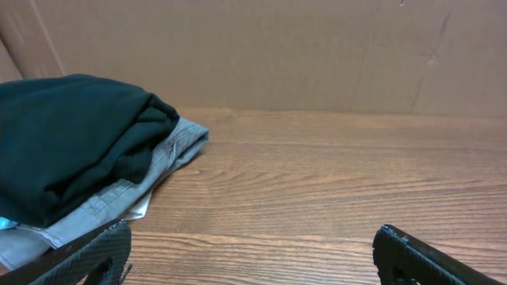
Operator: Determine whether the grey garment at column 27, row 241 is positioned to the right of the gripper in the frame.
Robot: No
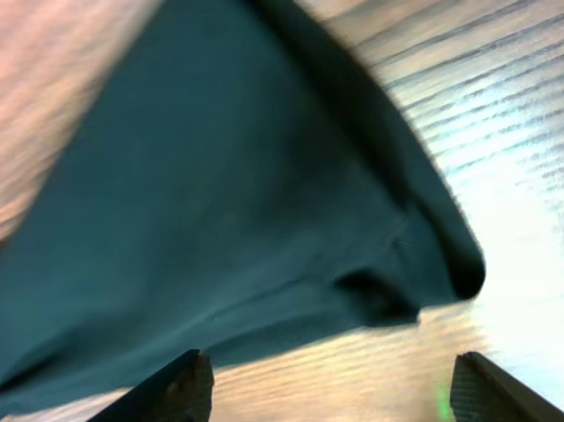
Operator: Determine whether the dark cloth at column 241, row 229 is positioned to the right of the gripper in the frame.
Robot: No
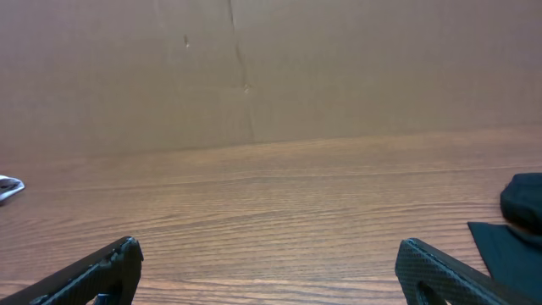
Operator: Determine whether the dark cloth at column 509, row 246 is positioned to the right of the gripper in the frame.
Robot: Yes
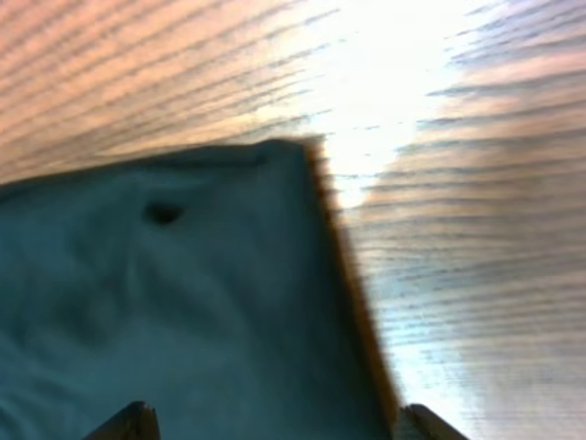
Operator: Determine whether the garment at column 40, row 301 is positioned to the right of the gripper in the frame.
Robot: No
